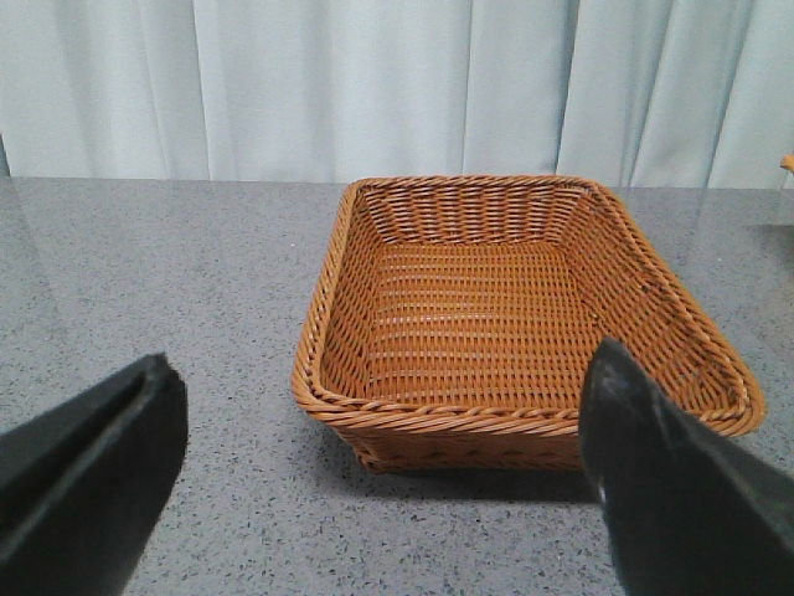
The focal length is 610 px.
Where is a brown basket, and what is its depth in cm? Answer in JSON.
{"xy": [469, 292], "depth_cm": 50.9}
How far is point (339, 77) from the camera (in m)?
0.71
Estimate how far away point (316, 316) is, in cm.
37.1
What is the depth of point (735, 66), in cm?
70.3
